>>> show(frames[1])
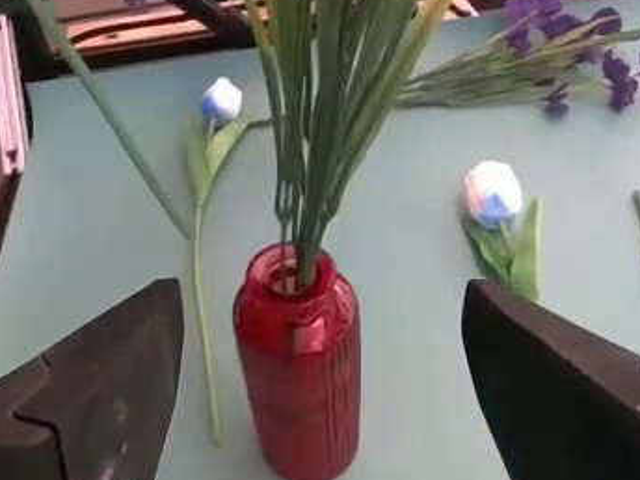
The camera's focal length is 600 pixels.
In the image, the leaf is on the right.
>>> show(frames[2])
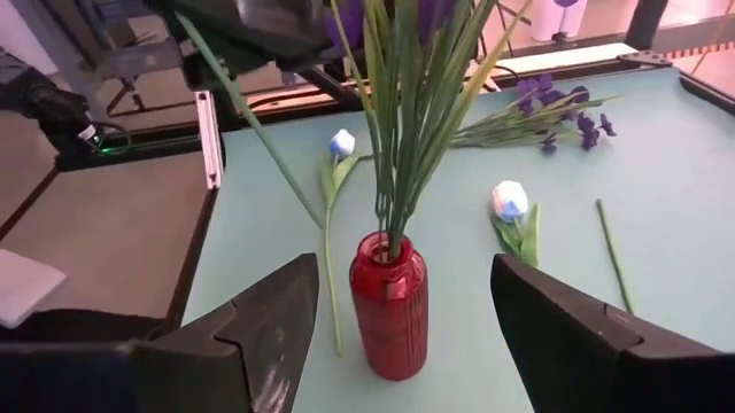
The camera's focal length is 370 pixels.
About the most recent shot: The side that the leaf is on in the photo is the right.
